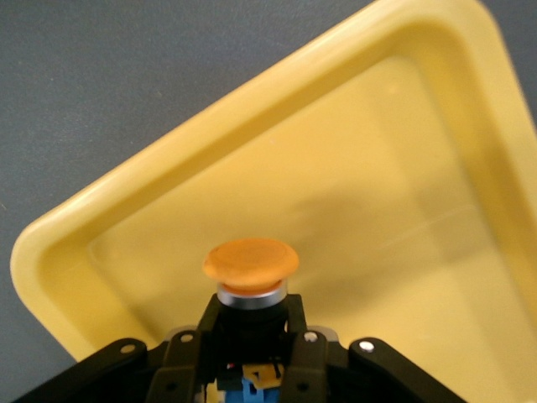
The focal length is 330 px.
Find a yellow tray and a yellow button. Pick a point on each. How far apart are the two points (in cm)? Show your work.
Yellow tray: at (379, 151), depth ≈ 17.8 cm
Yellow button: at (250, 264), depth ≈ 12.7 cm
Difference across the image ≈ 8.6 cm
Depth difference = 17.8 - 12.7 = 5.1 cm
Distance = √(difference across the image² + depth difference²) = √(8.6² + 5.1²) = 10.0 cm
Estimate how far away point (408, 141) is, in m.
0.176
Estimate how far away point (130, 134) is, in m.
0.179
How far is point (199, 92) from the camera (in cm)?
17.2
